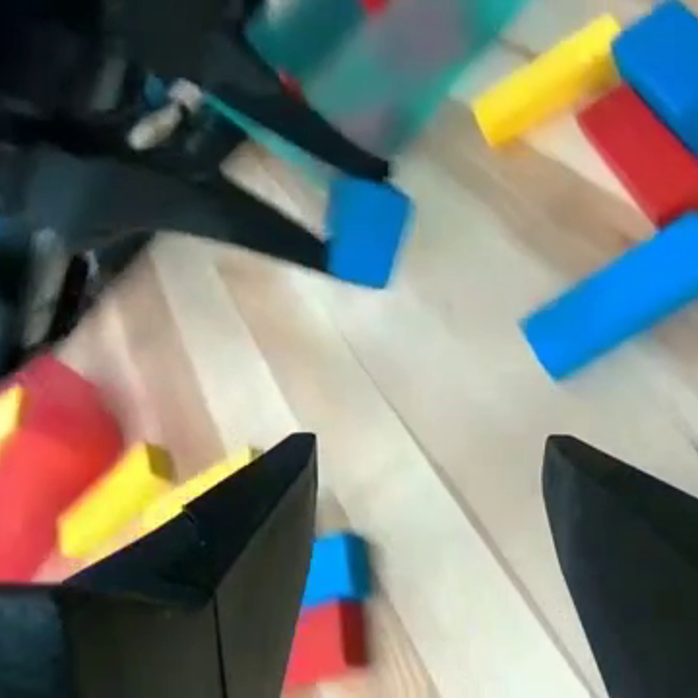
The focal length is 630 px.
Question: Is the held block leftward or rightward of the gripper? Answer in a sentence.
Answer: The lateral correction needed for the held block is to the left.

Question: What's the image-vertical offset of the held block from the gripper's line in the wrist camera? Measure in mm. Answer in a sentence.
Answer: The tool-frame vertical offset from the gripper line to the held block comes out to 31 mm up.

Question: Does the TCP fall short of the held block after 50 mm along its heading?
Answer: Yes

